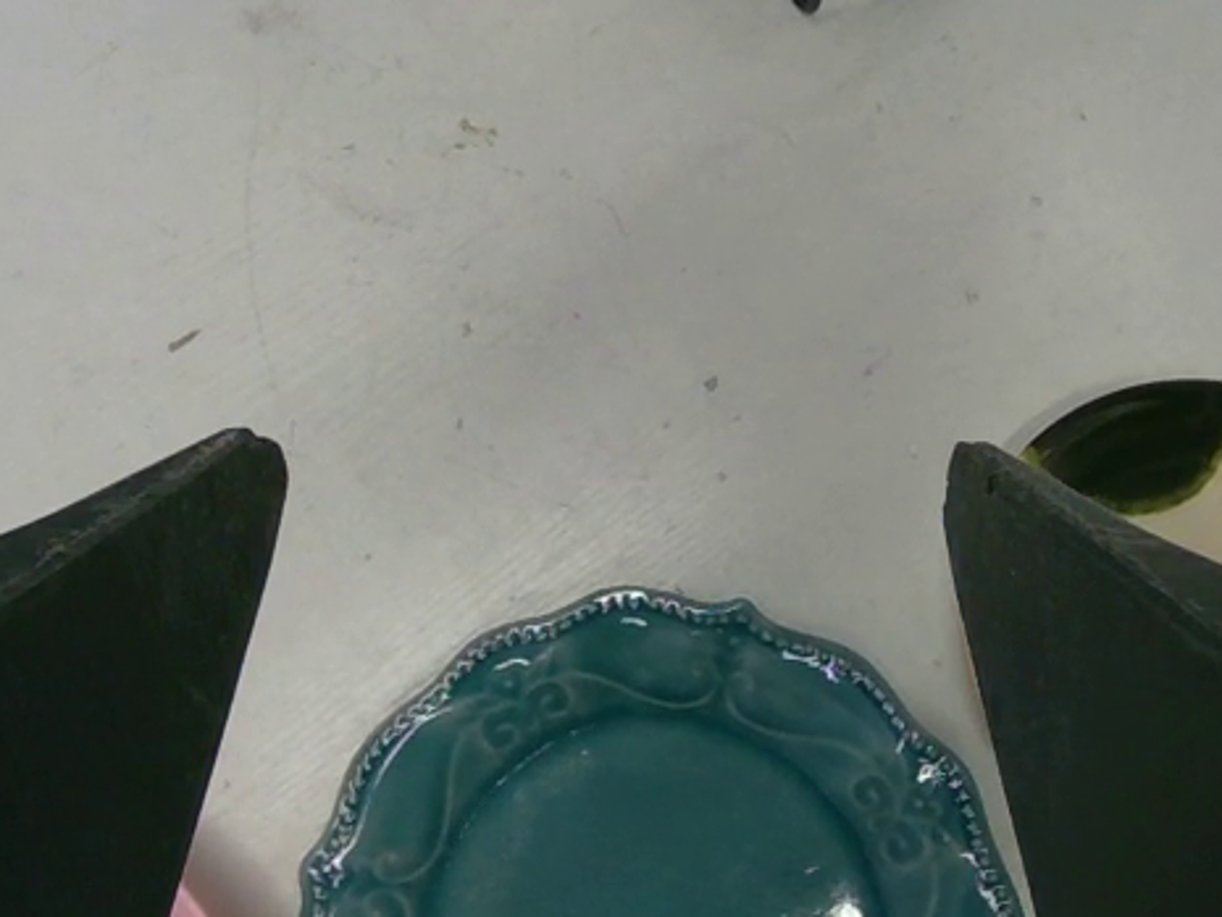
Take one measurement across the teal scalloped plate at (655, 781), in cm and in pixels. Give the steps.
Actual size ≈ 17.6 cm
Edges: (353, 771), (963, 771)
Size in the image = 963 - 353 = 610 px
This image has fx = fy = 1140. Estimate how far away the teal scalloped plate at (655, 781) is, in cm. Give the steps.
Distance from the camera = focal length × actual size / size in the image = 1140 × 17.6 / 610 = 32.9 cm
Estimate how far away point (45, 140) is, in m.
0.425
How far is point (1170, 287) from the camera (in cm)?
38.6
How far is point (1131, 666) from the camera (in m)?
0.091
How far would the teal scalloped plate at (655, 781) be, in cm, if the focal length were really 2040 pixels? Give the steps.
Distance from the camera = focal length × actual size / size in the image = 2040 × 17.6 / 610 = 58.9 cm
